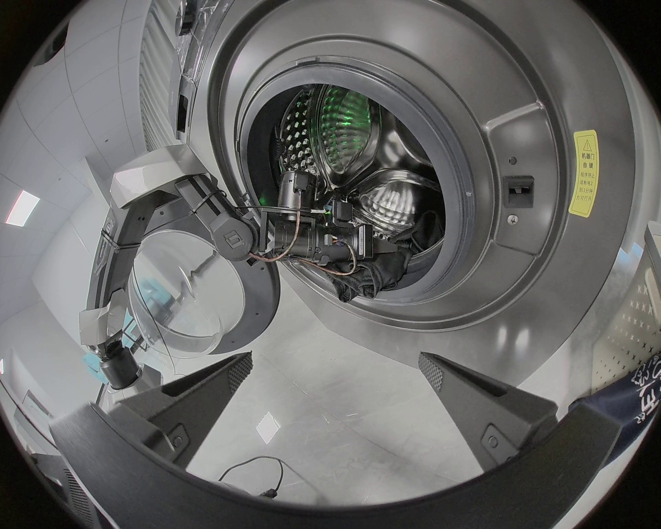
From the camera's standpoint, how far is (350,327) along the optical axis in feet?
1.491

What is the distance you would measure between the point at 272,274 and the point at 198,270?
15.8 centimetres

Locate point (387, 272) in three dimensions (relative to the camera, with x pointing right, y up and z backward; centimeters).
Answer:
(8.2, -1.1, -25.1)

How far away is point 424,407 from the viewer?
32.9cm

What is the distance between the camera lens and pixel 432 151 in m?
0.098

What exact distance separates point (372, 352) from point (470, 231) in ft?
1.631

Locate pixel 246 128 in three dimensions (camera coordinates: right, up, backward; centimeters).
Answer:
(-10.2, 16.5, -17.2)

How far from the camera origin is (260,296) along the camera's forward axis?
0.392m

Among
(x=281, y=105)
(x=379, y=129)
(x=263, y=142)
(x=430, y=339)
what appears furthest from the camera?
(x=379, y=129)

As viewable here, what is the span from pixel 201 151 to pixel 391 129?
391mm

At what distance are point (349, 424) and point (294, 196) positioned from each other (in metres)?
0.541

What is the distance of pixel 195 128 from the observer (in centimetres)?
21.8

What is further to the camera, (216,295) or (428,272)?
(216,295)

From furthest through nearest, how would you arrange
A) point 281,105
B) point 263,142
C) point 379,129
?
point 379,129
point 263,142
point 281,105

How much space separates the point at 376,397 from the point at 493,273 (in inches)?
17.52

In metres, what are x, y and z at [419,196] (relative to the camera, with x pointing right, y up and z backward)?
(0.222, 0.170, -0.404)

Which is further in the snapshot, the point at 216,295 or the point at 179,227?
the point at 216,295

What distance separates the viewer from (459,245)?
5.21 inches

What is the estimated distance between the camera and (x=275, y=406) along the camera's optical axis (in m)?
0.496

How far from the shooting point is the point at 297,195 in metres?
0.214

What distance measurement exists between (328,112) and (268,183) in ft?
0.958

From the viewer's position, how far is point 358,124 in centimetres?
35.9

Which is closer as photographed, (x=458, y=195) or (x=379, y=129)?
(x=458, y=195)
